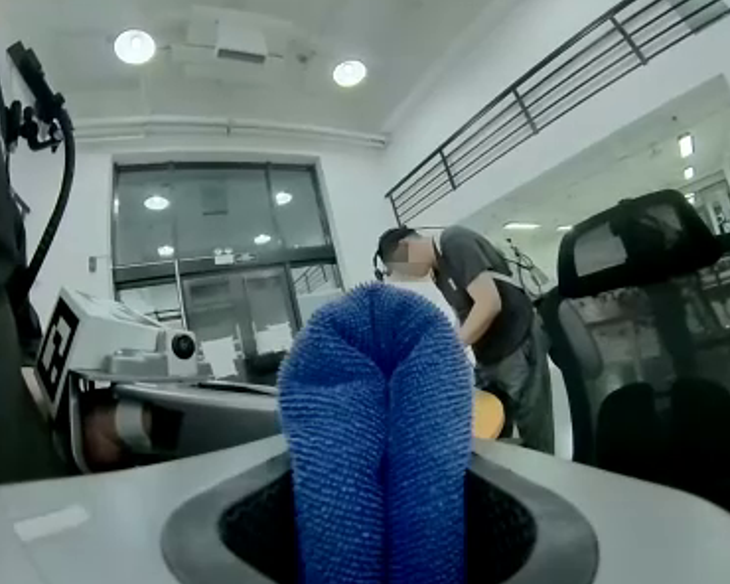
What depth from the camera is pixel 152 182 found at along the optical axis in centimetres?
412.7

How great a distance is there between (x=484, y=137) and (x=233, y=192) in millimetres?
4056

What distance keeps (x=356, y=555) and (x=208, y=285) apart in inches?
188.63

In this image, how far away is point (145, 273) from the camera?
3.860m

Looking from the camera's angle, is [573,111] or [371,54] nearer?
[573,111]

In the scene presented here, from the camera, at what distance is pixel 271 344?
4427mm

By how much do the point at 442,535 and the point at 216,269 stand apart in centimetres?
486.3

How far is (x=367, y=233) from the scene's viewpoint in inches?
208.58

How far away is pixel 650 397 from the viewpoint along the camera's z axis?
44.4 centimetres

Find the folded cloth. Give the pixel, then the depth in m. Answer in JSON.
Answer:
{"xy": [381, 444], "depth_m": 0.076}

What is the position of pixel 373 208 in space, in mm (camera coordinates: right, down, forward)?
(159, -1586, 5481)

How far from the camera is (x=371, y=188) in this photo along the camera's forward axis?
5.558 meters

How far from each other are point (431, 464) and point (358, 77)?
524.0 cm

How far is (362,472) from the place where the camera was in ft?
0.232

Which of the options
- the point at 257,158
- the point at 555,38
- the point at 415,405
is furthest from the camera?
the point at 257,158

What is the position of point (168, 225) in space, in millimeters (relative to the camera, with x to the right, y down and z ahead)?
(-3058, -1004, 4145)

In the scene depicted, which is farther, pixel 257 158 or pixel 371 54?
pixel 257 158

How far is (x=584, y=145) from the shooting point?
2568 millimetres
